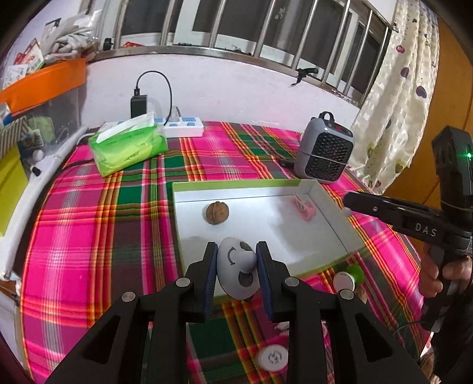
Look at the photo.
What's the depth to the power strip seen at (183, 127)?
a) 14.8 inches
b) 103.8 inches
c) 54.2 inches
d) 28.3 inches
a
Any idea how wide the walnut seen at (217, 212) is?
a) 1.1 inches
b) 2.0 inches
a
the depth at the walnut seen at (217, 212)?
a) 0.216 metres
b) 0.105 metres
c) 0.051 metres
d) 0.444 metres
a
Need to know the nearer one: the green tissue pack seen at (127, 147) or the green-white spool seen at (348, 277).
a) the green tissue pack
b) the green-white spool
b
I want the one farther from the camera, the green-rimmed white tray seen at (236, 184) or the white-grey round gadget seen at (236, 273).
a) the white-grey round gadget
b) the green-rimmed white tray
b
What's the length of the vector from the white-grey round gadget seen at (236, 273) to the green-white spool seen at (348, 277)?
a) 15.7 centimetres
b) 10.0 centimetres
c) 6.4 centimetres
a
